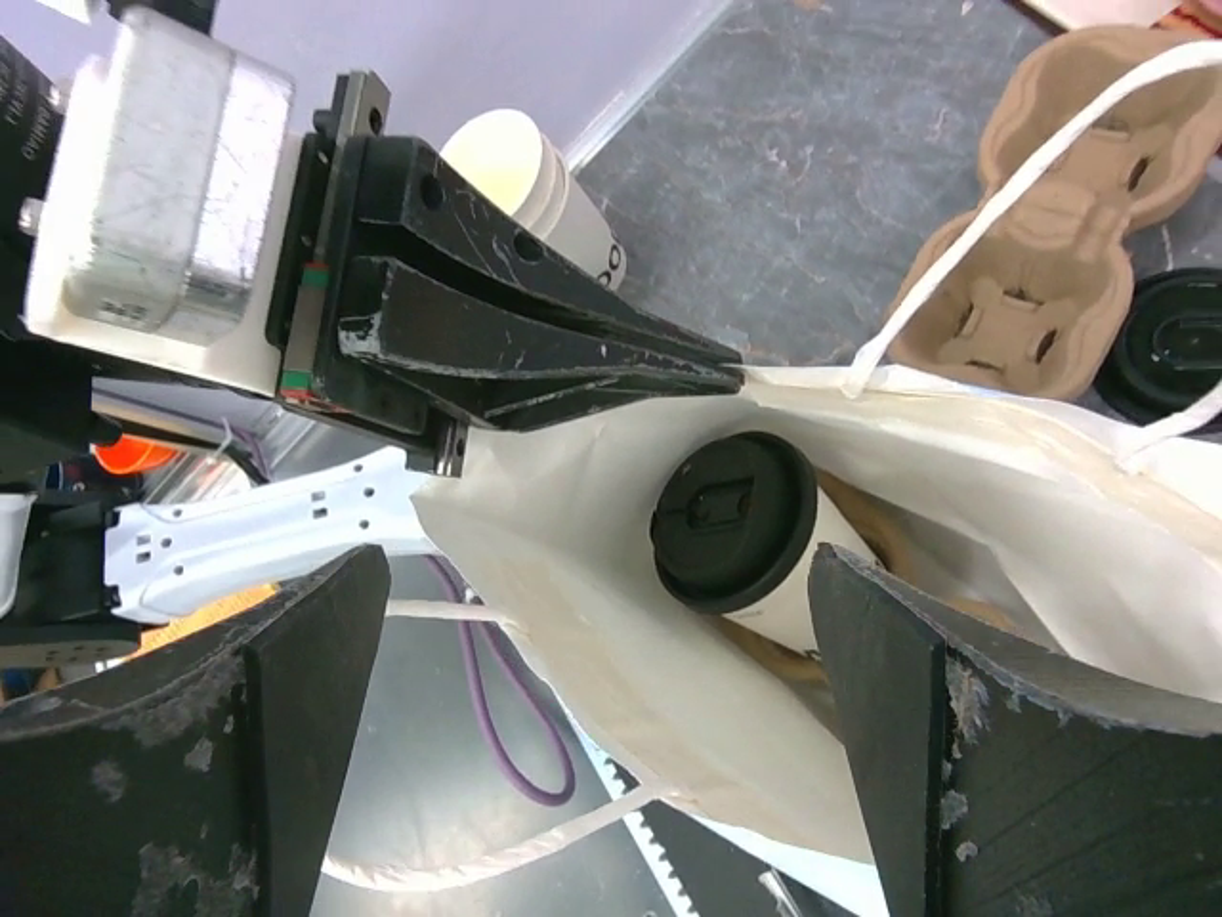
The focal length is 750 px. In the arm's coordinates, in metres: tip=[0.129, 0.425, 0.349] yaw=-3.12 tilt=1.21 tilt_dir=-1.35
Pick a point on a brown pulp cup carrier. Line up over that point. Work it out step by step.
Brown pulp cup carrier: at (1024, 319)
Spot straight below the gripper: (877, 642)
Gap right in the picture ~ 0.102 m
Gap up in the picture ~ 0.171 m
Picture right, in the arm's axes = (cos(yaw), sin(yaw)) = (cos(-3.12), sin(-3.12)) = (-1.000, -0.022)
Picture up, in the arm's axes = (-sin(yaw), cos(yaw)) = (0.022, -1.000)
Move = gap right * picture right + gap up * picture up = 0.102 * (-1.000, -0.022) + 0.171 * (0.022, -1.000) = (-0.098, -0.173) m
Goal = tip + move = (0.129, 0.425) + (-0.098, -0.173) = (0.031, 0.252) m
Distance to move = sqrt((-0.098)**2 + (-0.173)**2) = 0.199 m
Lined up already (within 0.02 m)? 0.199 >= 0.02, so no
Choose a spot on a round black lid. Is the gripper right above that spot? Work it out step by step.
Round black lid: at (732, 526)
Spot straight below the gripper: (877, 642)
Gap right in the picture ~ -0.033 m
Gap up in the picture ~ 0.045 m
Picture right, in the arm's axes = (cos(yaw), sin(yaw)) = (cos(-3.12), sin(-3.12)) = (-1.000, -0.022)
Picture up, in the arm's axes = (-sin(yaw), cos(yaw)) = (0.022, -1.000)
Move = gap right * picture right + gap up * picture up = -0.033 * (-1.000, -0.022) + 0.045 * (0.022, -1.000) = (0.034, -0.044) m
Goal = tip + move = (0.129, 0.425) + (0.034, -0.044) = (0.163, 0.381) m
Distance to move = sqrt(0.034**2 + (-0.044)**2) = 0.056 m
Lined up (within 0.02 m)? 0.056 >= 0.02, so no
